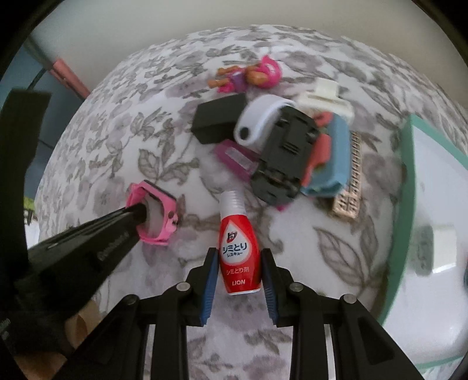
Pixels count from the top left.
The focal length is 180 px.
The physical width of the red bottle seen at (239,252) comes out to 25 millimetres.
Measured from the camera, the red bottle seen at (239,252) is 105 millimetres away.
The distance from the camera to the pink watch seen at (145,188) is 147 millimetres.
